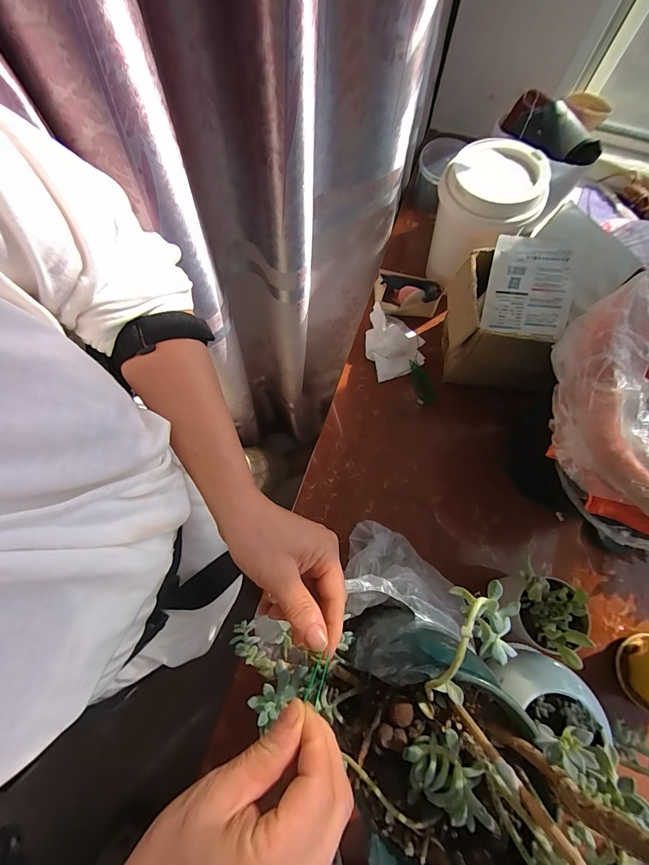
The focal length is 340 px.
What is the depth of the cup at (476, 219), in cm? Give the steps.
Endpoints: (425, 274), (548, 162)
Actual size ≈ 26.1 cm
Size in pixels = sqrt((548 - 425)^2 + (274 - 162)^2) = 166 px
Depth = focal length * actual size / size in pixels = 340 * 26.1 / 166 = 53.5 cm
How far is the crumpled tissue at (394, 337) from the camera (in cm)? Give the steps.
Endpoints: (378, 303), (378, 382)
Actual size ≈ 13.7 cm
Size in pixels = 382 - 303 = 79 px
Depth = focal length * actual size / size in pixels = 340 * 13.7 / 79 = 59.0 cm
